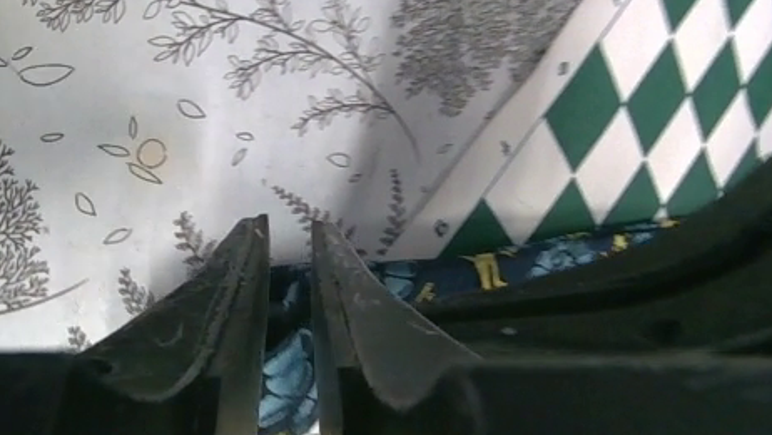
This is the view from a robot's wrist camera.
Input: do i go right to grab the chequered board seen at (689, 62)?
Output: Yes.
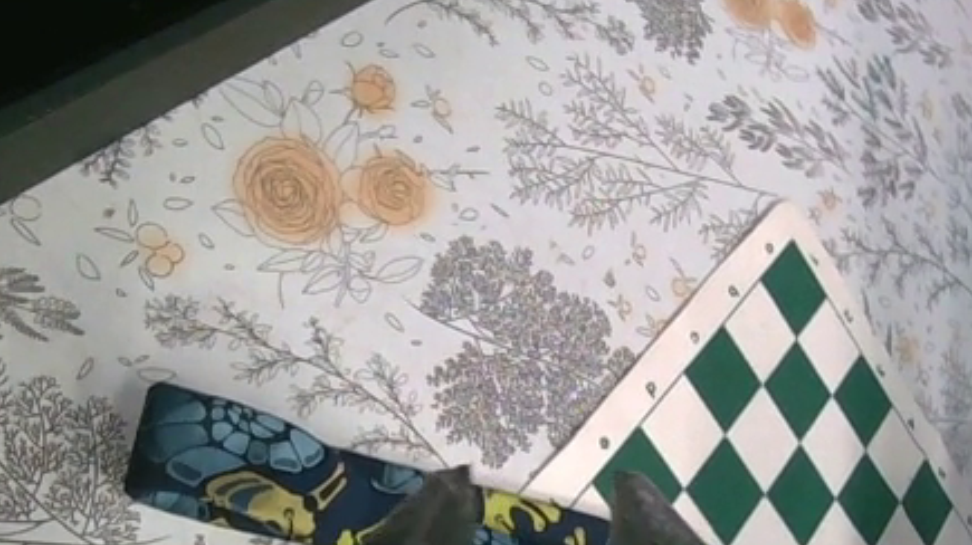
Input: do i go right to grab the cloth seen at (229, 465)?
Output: No.
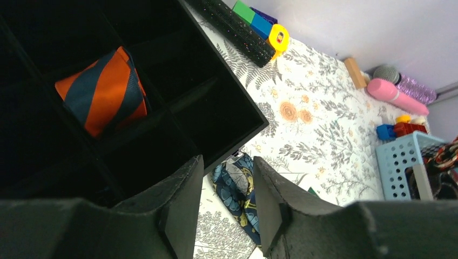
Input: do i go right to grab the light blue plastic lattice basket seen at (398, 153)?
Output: Yes.
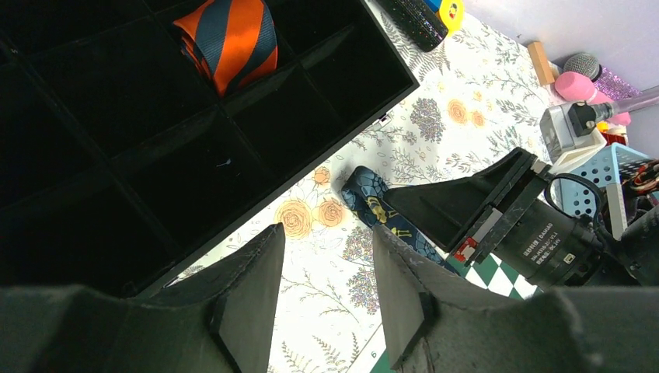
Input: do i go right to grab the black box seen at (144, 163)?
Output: No.
